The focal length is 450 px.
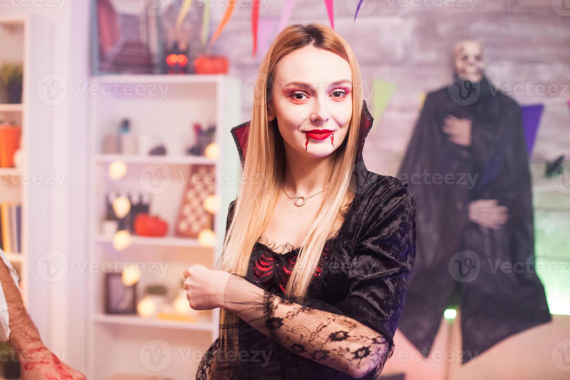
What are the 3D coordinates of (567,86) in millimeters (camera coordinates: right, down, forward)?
(1618, -592, 2580)

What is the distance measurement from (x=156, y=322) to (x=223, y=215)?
80 centimetres

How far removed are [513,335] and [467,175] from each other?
0.95m

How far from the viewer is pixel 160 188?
3.11m

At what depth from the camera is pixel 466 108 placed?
257cm

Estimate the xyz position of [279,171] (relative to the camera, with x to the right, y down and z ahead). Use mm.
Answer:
(-17, -55, 1335)

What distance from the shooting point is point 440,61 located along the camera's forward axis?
2.69 meters

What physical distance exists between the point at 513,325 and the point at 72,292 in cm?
268

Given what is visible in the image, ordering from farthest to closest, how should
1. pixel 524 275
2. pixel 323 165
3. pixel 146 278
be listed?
pixel 146 278 → pixel 524 275 → pixel 323 165

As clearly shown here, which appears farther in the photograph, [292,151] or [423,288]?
[423,288]

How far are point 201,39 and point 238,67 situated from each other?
0.30 m

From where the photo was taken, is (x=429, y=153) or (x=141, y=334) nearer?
(x=429, y=153)

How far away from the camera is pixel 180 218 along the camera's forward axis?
294cm

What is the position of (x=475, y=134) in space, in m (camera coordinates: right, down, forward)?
(1.08, -0.31, 2.55)

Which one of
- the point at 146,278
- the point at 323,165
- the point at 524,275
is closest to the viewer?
the point at 323,165

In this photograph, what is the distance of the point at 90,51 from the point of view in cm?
298

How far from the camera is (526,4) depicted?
8.52 feet

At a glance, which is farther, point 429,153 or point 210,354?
point 429,153

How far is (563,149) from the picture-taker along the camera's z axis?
2.58 meters

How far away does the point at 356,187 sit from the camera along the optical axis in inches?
45.4

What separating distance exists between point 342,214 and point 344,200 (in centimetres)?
4

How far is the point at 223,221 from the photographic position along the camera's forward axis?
2832mm

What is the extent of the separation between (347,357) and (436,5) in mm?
2389
